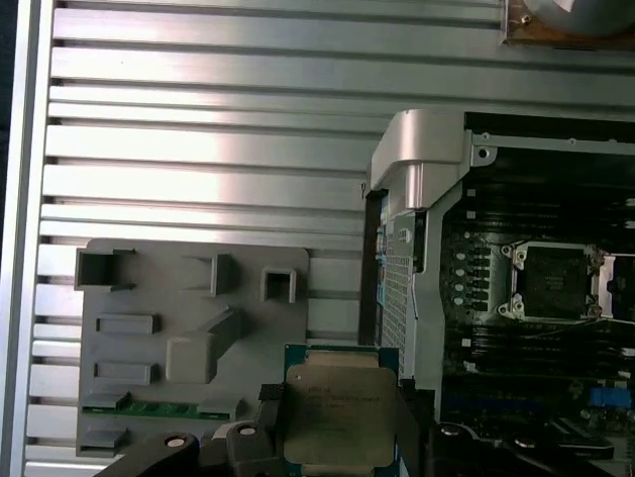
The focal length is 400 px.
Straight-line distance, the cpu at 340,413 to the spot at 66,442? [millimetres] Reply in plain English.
Straight-line distance, the cpu at 340,413 to the spot at 66,442: 375 mm.

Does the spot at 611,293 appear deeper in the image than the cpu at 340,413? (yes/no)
Yes

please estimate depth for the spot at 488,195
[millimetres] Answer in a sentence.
The distance between the lens and the spot at 488,195 is 371 mm.

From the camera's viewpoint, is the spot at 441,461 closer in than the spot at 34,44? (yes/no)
Yes

